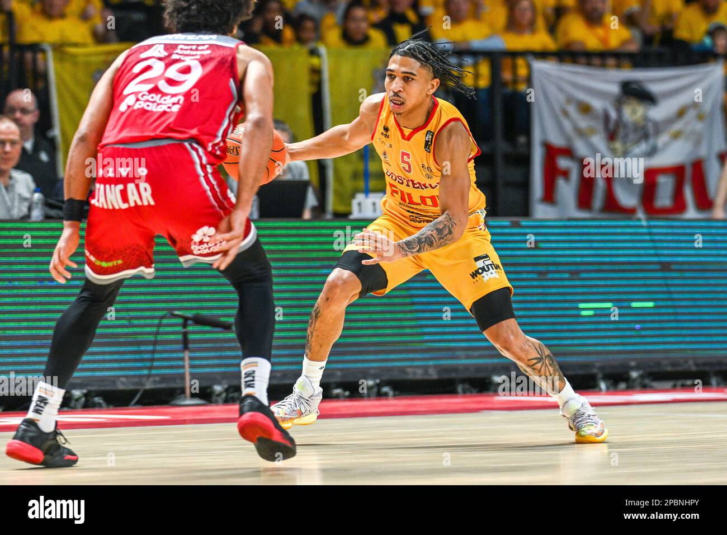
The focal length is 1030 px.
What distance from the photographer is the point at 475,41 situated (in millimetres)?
11094

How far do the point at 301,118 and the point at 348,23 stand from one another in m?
1.35

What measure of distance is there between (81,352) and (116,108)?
3.11ft

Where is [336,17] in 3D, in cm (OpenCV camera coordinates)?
(-29, -269, 1115)

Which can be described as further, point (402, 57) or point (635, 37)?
point (635, 37)

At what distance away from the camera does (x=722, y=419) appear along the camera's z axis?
20.4 ft

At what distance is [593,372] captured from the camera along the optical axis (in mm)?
8750

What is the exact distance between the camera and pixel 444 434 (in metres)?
5.52

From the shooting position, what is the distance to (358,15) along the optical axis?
10.6 metres

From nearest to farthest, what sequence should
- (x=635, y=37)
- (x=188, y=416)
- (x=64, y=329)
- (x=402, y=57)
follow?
(x=64, y=329) < (x=402, y=57) < (x=188, y=416) < (x=635, y=37)

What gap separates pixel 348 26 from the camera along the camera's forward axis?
1066 centimetres

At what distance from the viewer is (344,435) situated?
17.9 ft

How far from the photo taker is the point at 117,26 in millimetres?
10398

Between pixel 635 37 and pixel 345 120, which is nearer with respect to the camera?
pixel 345 120

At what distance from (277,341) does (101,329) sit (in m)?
1.32

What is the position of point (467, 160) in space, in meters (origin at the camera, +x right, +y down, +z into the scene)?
(0.51, -0.52, 5.05)

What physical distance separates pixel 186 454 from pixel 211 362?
3.28m

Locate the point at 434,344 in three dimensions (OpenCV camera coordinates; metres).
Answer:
(0.58, 0.63, 8.41)

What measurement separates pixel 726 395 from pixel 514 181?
10.8 feet

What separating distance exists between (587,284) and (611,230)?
1.84 ft

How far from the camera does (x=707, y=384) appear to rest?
9.27 metres
